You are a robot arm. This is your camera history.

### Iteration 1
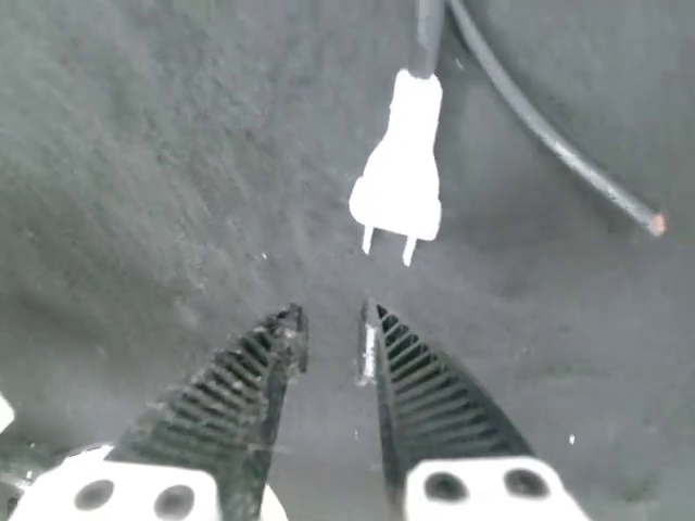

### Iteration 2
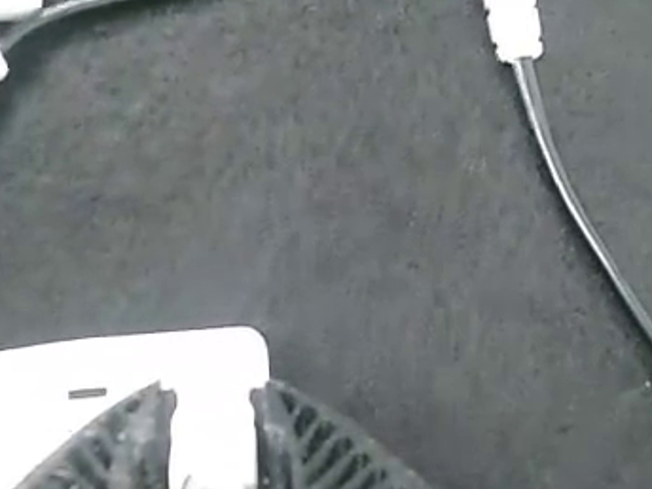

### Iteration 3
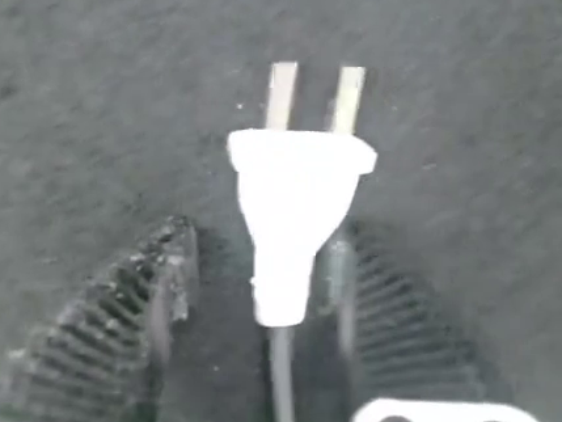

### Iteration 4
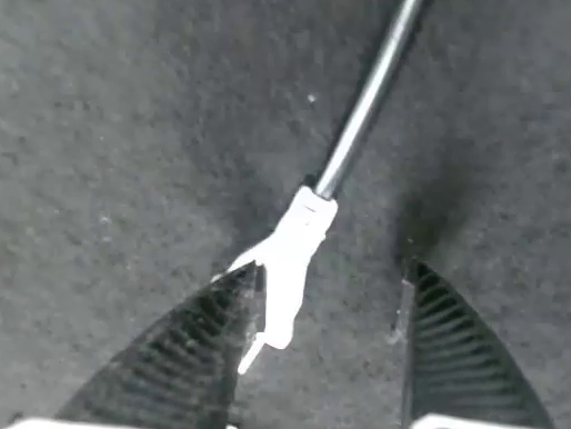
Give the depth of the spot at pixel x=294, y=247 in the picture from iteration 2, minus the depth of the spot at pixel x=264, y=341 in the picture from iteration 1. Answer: 5.8 centimetres.
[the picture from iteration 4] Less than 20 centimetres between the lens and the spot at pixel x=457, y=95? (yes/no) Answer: Yes.
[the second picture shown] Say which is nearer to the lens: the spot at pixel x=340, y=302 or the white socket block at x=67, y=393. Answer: The white socket block at x=67, y=393.
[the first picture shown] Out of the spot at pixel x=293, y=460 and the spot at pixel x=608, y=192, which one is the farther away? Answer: The spot at pixel x=293, y=460.
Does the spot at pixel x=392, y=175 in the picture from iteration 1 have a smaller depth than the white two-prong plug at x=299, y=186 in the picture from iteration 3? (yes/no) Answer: No.
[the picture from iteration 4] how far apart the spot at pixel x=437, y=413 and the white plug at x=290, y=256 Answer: Around 5.3 centimetres.
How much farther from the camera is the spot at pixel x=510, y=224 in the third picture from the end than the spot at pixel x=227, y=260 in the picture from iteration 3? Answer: 6.5 centimetres.
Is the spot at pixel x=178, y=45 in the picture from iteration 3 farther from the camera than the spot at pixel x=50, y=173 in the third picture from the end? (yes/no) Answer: No.
